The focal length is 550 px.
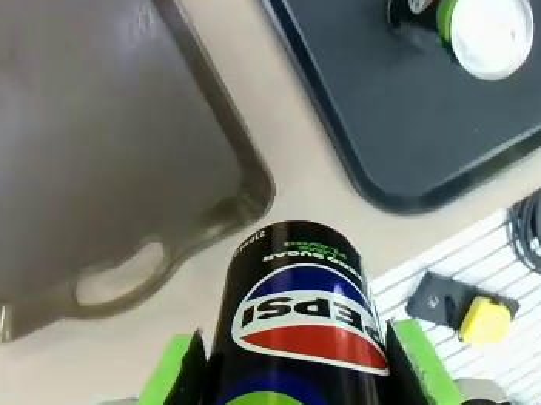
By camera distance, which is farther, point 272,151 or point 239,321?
point 272,151

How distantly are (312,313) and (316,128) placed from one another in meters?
0.287

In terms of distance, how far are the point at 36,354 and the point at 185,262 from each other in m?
0.172

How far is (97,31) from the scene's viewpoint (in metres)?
0.359

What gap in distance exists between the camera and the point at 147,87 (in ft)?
1.243

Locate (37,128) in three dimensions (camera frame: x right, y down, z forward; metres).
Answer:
(-0.170, -0.054, 0.381)

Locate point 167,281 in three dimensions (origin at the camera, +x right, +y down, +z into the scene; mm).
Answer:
(-77, 59, 409)

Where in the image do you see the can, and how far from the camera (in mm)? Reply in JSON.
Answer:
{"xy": [301, 393], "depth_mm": 108}

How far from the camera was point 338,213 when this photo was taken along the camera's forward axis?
17.30 inches

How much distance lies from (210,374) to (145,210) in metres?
0.295

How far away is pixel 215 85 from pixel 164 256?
136 millimetres

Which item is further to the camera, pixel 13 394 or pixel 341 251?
pixel 13 394

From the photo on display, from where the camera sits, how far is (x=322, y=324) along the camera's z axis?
0.132 meters

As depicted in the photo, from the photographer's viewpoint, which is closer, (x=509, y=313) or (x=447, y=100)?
(x=447, y=100)

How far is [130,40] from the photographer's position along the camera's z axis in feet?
1.197

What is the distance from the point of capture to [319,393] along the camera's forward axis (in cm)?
10.9

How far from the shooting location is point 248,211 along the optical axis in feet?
1.342

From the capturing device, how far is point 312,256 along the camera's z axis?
0.165 m
